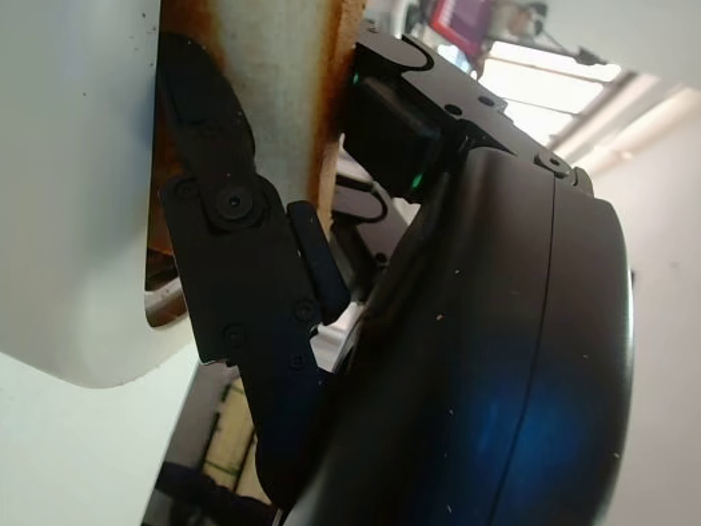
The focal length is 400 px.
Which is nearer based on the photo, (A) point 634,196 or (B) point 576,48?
(B) point 576,48

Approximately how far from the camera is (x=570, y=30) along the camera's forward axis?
8.386 feet

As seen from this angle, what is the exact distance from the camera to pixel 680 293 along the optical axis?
2694 mm

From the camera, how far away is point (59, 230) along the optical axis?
8.0cm

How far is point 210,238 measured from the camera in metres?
0.07

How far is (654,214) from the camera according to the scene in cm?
296.9

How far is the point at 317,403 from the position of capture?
7.0 centimetres

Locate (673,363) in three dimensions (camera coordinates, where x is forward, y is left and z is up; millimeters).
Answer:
(2644, -2096, -652)

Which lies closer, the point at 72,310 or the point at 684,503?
the point at 72,310

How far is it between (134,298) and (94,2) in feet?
0.21

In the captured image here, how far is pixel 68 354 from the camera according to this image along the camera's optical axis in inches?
3.68

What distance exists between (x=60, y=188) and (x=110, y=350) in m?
0.04

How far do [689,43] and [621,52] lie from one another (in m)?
0.36

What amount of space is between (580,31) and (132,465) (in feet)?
10.59

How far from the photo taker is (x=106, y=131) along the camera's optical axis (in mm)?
76

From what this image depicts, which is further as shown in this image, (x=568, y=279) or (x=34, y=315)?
(x=34, y=315)

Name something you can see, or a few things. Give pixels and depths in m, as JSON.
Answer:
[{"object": "toast", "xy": [267, 34], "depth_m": 0.083}]

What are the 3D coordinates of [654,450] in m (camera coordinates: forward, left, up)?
(2.622, -1.944, -1.196)
